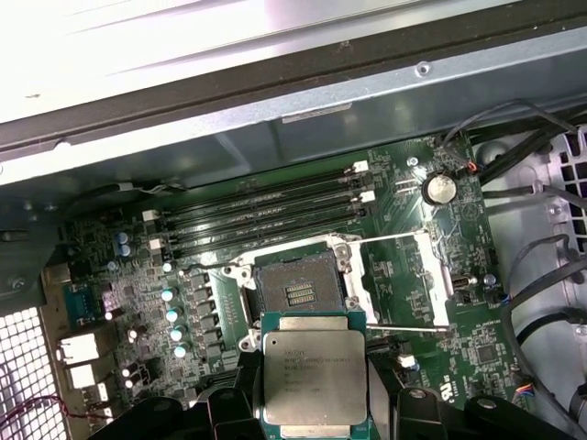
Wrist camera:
The camera sees the point at (402, 373) at a depth of 24.5 centimetres.
The point at (169, 63) appears at a camera distance of 27.9 centimetres.
The range from the camera to the point at (403, 52) is 11.0 centimetres.
Measured from the camera, the point at (337, 50) is 11.0 centimetres away.
